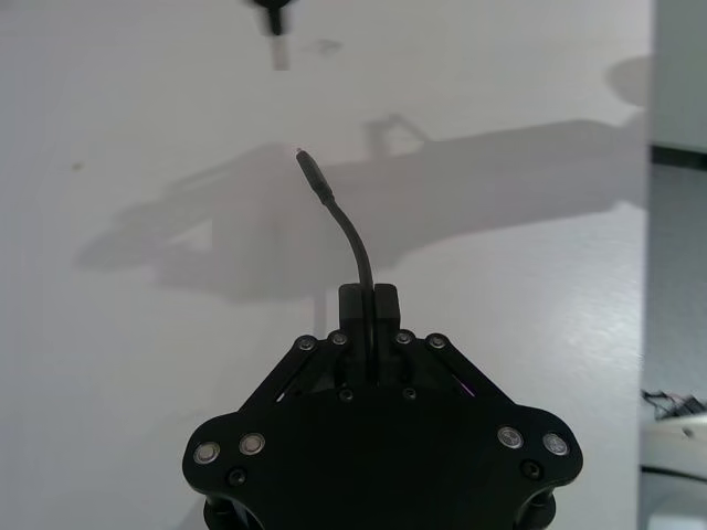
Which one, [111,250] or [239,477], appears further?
[111,250]

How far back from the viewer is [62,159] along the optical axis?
0.862 ft

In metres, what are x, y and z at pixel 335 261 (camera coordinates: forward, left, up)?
(0.223, 0.010, -0.001)

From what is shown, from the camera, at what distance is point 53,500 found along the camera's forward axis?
165 mm

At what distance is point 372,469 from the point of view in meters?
0.083

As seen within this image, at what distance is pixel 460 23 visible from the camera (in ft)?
1.183

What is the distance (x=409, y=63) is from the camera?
1.078 ft

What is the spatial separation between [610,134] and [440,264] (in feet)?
0.544

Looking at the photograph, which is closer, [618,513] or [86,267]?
[618,513]

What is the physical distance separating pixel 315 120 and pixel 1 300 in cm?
20.0

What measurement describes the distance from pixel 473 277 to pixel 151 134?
0.217m

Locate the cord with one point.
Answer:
[351,236]

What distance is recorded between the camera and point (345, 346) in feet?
0.459

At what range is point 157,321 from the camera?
204 millimetres

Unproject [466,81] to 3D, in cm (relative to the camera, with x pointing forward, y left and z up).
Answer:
(31.7, -8.2, 13.0)

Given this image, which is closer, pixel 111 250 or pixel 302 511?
pixel 302 511

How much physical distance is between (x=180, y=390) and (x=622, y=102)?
338mm

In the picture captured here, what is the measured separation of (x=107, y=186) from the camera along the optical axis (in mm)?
250
